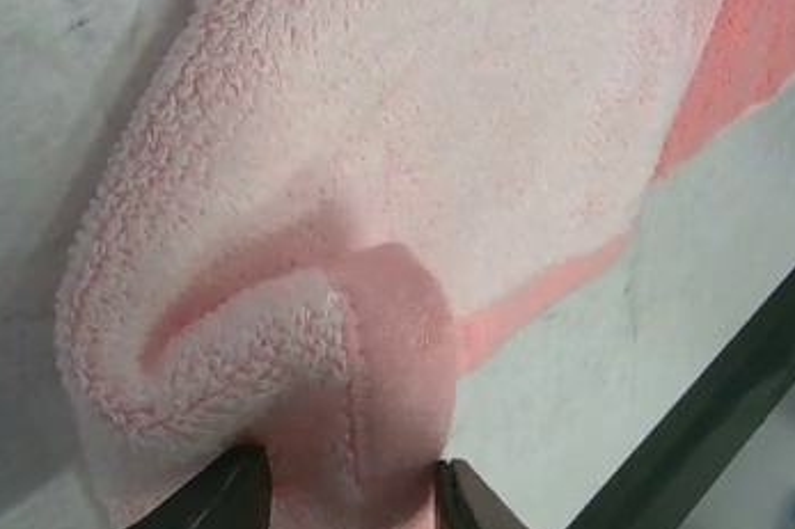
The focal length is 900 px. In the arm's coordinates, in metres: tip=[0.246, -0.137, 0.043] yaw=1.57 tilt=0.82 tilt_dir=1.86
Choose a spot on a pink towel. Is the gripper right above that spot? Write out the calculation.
Pink towel: pixel (470, 24)
Going straight down, the gripper lands at: (347, 475)
Offset right in the picture: about 0.054 m
Offset up in the picture: about 0.056 m
Picture right, in the arm's axes = (cos(yaw), sin(yaw)) = (cos(1.57), sin(1.57)) = (0.001, 1.000)
Picture up, in the arm's axes = (-sin(yaw), cos(yaw)) = (-1.000, 0.001)
Move = offset right * picture right + offset up * picture up = 0.054 * (0.001, 1.000) + 0.056 * (-1.000, 0.001) = (-0.056, 0.054) m
New position = tip + move = (0.246, -0.137) + (-0.056, 0.054) = (0.190, -0.083) m
Distance to move = sqrt((-0.056)^2 + 0.054^2) = 0.078 m
Lined up (within 0.02 m)? 0.078 >= 0.02, so no
